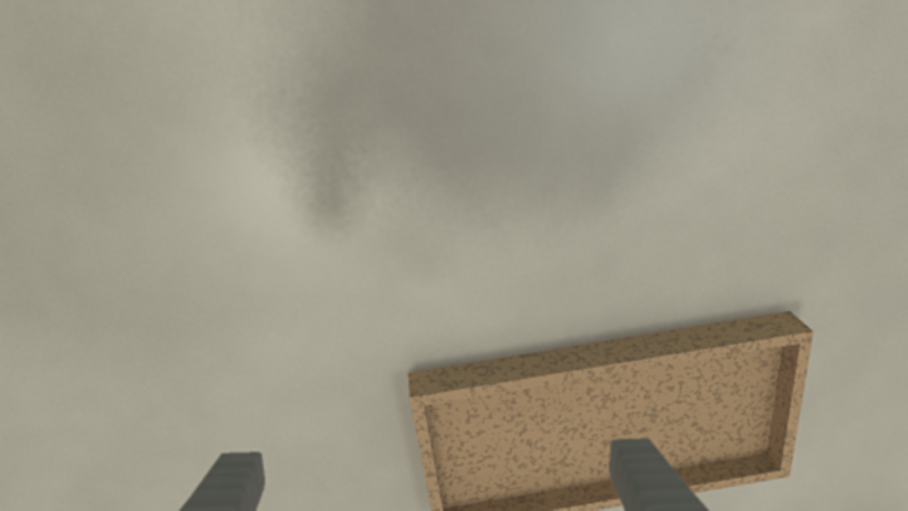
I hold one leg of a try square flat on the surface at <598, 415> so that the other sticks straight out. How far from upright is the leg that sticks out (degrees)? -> 0°
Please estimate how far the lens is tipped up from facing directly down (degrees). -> 27°
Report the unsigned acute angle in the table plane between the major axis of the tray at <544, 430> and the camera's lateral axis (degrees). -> 7°
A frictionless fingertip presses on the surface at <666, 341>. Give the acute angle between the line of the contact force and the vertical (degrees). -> 90°
